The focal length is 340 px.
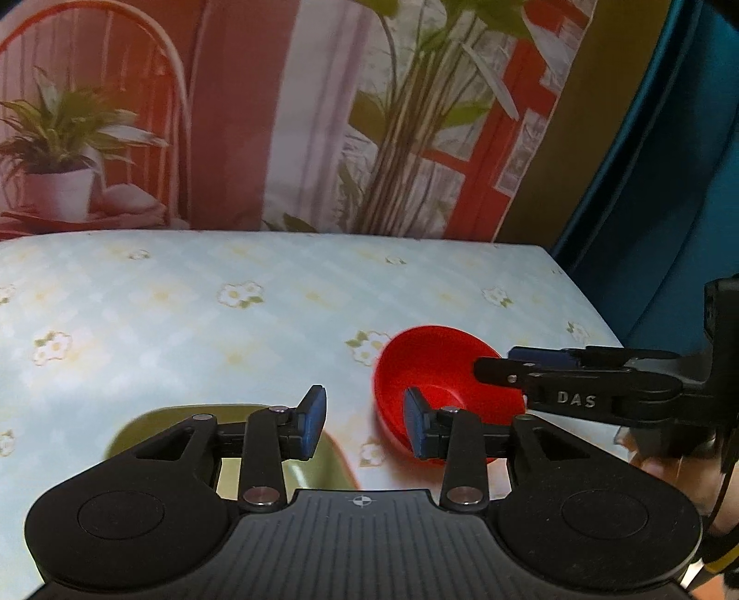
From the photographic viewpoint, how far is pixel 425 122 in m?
0.406

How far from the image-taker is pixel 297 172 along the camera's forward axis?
0.440m

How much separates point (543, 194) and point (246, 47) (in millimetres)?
549

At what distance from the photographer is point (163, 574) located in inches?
1.37

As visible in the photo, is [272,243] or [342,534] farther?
[272,243]

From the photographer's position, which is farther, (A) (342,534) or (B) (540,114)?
(B) (540,114)

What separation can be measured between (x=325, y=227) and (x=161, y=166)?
0.865 feet

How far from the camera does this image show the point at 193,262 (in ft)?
1.128

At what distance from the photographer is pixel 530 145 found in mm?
452

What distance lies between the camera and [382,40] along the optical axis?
1.054ft

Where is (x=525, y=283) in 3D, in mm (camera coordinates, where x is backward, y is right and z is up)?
(-474, 243, 42)

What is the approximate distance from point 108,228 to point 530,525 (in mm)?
568

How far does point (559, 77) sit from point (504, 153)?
0.530 feet

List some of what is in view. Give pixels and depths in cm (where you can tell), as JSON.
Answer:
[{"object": "plate", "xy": [134, 434], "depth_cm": 15.9}, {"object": "blue curtain", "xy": [670, 185]}, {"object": "bowl", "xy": [434, 369], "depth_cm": 28.5}]

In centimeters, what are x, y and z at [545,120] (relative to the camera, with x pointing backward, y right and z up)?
(-41.9, 28.4, 29.7)

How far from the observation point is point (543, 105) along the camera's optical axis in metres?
0.401

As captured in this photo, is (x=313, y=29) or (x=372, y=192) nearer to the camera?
(x=313, y=29)

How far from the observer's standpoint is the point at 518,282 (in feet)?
1.547
